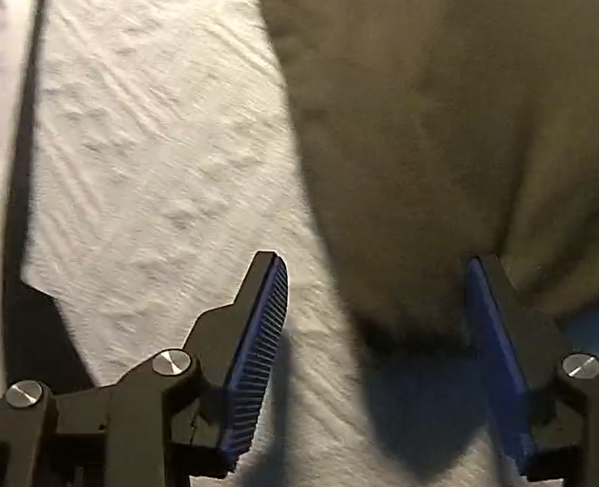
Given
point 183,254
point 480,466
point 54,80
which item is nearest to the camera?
point 480,466

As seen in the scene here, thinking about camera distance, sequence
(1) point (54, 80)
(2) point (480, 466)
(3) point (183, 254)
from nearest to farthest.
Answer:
1. (2) point (480, 466)
2. (3) point (183, 254)
3. (1) point (54, 80)

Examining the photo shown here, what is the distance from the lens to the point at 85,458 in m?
0.077

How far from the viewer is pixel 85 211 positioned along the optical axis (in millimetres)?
144

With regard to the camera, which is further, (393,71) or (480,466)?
(393,71)

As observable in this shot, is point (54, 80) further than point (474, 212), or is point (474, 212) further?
point (54, 80)

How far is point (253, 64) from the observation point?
6.38 inches

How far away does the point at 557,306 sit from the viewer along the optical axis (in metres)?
0.121

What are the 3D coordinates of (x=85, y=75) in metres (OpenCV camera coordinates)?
(-0.078, -0.056, 0.163)

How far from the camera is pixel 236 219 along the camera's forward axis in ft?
0.470

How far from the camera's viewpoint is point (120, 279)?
0.137m

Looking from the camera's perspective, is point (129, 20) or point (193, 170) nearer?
point (193, 170)

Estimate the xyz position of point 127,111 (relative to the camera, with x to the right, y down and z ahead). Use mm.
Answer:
(-58, -41, 157)

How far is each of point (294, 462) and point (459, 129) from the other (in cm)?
10.0

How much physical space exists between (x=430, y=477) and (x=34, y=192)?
0.456ft

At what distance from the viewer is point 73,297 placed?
0.134 metres

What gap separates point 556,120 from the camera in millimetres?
134

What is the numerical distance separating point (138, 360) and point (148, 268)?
2.6 cm

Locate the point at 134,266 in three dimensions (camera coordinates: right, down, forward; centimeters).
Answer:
(-4.6, 0.8, 13.8)

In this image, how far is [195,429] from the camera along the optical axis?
76 mm

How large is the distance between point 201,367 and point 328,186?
0.231 feet

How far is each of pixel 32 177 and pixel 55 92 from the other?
34 mm

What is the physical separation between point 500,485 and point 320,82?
0.127 m
